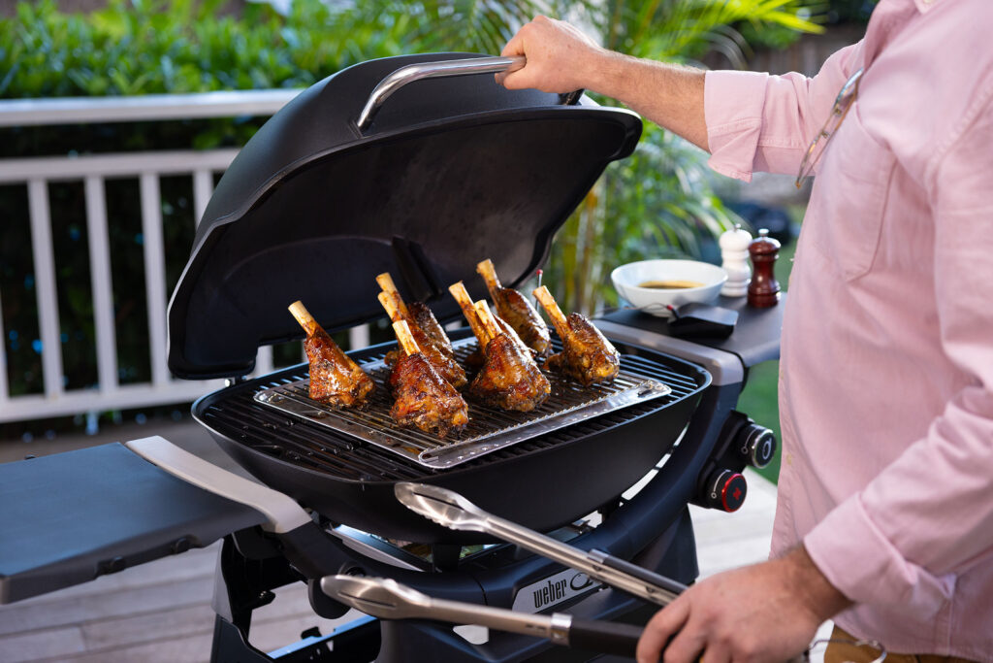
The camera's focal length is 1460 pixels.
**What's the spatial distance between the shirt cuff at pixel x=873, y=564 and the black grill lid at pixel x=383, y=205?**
3 feet.

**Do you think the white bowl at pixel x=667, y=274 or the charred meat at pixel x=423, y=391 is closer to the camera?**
The charred meat.

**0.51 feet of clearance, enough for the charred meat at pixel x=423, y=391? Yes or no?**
Yes.

